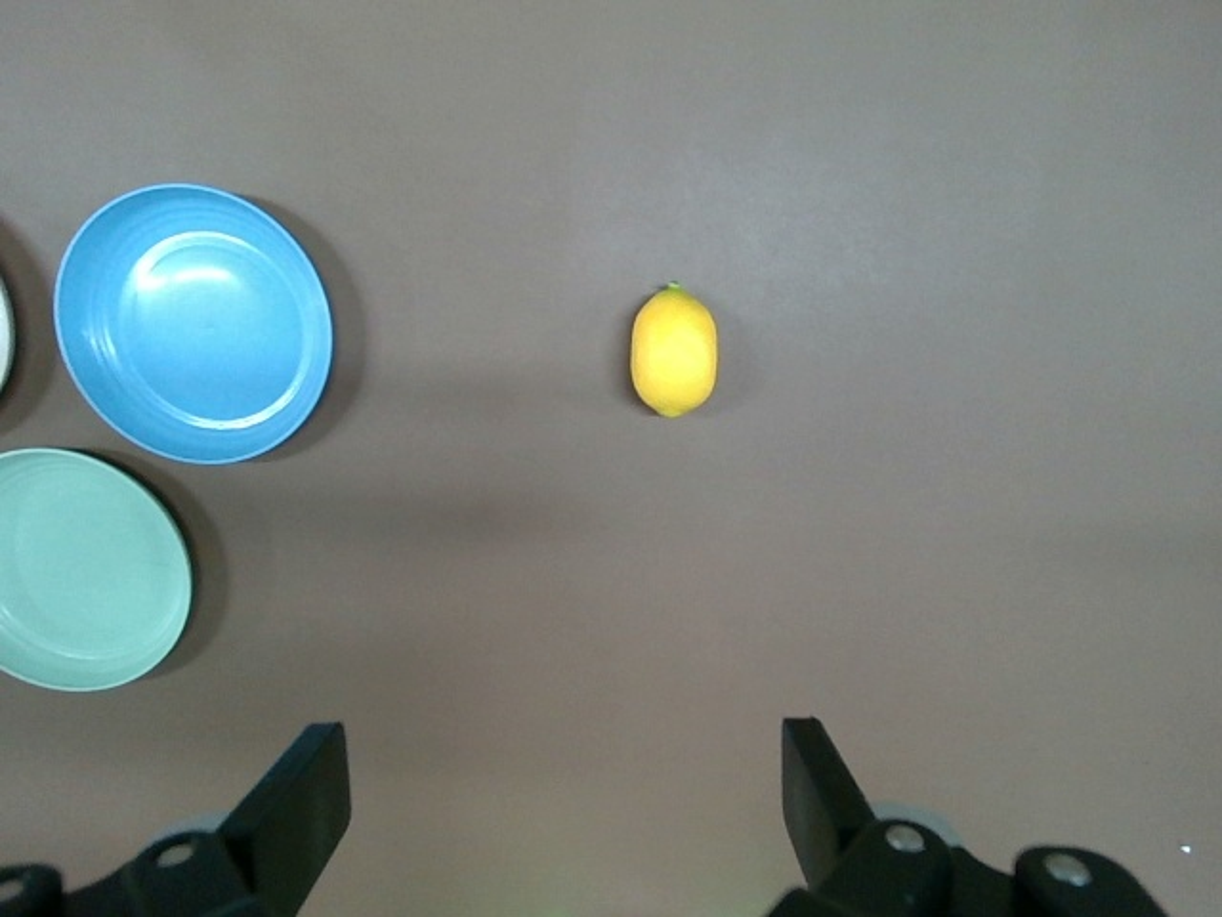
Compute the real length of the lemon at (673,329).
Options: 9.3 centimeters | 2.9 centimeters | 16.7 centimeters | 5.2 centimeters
9.3 centimeters
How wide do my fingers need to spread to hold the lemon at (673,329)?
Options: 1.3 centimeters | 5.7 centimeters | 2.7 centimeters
5.7 centimeters
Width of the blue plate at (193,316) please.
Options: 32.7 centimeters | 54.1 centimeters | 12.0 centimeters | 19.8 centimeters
19.8 centimeters
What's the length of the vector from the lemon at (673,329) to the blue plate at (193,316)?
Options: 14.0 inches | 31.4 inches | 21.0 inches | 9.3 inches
14.0 inches
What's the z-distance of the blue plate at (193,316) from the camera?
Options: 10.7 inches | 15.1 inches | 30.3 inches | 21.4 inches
21.4 inches
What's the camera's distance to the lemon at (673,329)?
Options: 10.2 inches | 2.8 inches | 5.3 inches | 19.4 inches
19.4 inches
